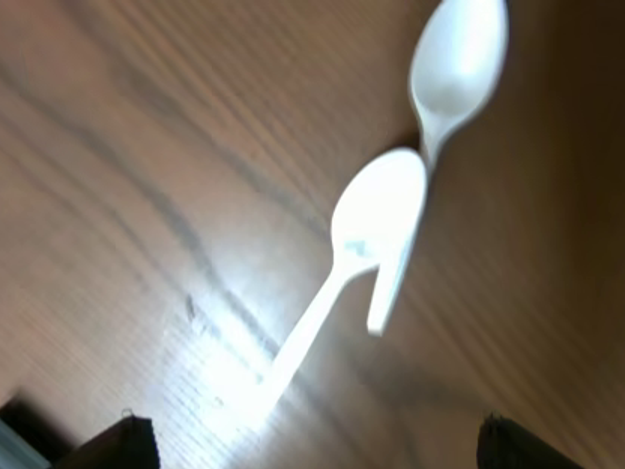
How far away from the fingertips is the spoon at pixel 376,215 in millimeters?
153 millimetres

